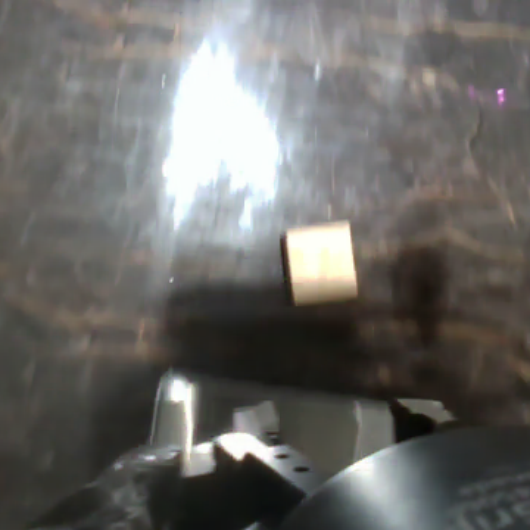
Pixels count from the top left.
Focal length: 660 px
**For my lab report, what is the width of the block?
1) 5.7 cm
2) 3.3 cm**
2)

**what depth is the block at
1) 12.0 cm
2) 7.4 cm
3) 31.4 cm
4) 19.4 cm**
3)

